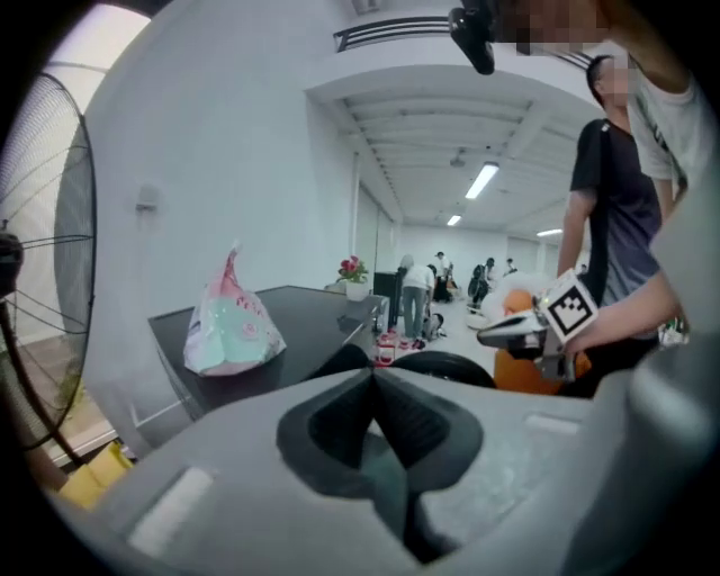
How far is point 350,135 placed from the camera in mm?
1503

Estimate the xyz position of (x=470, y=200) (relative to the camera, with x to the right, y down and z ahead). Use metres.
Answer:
(2.308, -1.863, 3.145)

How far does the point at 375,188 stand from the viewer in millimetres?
2879

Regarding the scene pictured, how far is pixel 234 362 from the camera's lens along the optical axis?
0.16 metres

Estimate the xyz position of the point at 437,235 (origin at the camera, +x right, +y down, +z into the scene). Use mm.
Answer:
(2119, -1481, 4701)

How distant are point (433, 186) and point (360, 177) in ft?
4.97

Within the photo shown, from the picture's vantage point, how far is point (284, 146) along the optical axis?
0.87m

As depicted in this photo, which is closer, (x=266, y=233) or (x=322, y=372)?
(x=322, y=372)

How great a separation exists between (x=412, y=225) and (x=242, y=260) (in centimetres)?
480.9

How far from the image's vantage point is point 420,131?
1504 mm

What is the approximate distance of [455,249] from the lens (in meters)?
4.63

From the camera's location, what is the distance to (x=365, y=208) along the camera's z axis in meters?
2.79

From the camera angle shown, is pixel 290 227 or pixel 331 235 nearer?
pixel 290 227

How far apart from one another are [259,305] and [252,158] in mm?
962

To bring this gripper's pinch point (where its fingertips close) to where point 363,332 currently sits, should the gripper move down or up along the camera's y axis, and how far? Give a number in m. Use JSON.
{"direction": "down", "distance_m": 0.066}

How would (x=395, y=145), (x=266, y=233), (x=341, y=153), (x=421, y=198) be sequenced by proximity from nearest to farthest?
(x=266, y=233), (x=341, y=153), (x=395, y=145), (x=421, y=198)

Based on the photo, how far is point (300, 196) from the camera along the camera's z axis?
44.84 inches

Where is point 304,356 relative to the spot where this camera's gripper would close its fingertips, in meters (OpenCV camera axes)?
(-0.111, 0.065, 0.153)

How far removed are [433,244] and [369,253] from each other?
8.244 feet

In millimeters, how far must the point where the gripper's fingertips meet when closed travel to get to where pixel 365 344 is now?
342

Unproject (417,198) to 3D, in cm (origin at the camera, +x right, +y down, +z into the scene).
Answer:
(122.4, -203.8, 361.9)

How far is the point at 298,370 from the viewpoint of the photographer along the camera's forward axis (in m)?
0.23

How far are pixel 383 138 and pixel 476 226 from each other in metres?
4.11

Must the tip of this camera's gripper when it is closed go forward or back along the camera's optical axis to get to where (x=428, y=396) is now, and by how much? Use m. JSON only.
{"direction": "back", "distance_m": 0.039}

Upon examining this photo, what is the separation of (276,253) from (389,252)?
13.295ft

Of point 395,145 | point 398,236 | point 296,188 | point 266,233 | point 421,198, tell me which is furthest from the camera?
point 398,236

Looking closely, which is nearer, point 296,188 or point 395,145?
point 296,188
